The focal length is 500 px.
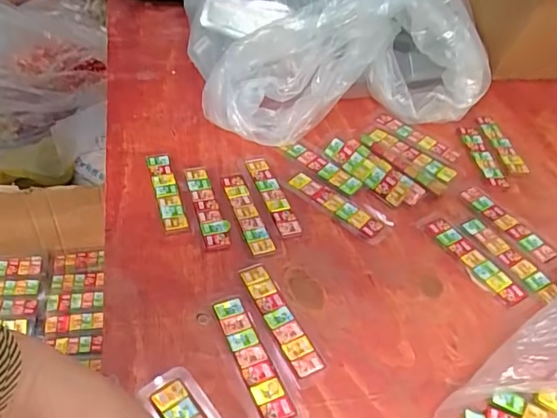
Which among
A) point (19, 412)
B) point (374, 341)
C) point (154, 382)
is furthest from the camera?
point (374, 341)

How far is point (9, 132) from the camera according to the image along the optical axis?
140.1 centimetres

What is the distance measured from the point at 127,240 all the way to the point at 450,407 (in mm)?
339

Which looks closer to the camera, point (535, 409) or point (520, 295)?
point (535, 409)

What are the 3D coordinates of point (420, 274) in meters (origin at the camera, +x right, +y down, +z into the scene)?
(0.148, 0.069, 0.535)

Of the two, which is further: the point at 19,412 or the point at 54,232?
the point at 54,232

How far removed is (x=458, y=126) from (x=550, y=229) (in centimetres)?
18.7

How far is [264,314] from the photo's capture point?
1.536 ft

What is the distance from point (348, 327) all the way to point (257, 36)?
372mm

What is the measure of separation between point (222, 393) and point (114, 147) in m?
0.344

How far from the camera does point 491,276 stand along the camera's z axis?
0.534 m

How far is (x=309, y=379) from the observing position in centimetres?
42.7

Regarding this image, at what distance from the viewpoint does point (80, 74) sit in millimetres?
1477

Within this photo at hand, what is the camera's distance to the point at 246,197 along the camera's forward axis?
0.570 meters

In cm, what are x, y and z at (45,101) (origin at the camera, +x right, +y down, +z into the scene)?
(-70.4, -32.5, 147.9)

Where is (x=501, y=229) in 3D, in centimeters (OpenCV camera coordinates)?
(25.2, 2.3, 58.5)

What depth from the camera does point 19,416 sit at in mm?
296

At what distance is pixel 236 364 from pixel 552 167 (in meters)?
0.505

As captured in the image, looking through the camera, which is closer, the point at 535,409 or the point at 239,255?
the point at 535,409

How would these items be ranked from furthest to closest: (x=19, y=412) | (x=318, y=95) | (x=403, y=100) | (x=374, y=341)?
(x=403, y=100) > (x=318, y=95) > (x=374, y=341) > (x=19, y=412)

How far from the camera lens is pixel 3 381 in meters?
0.277

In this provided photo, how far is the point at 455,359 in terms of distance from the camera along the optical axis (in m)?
0.470

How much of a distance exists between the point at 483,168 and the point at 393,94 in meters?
0.154
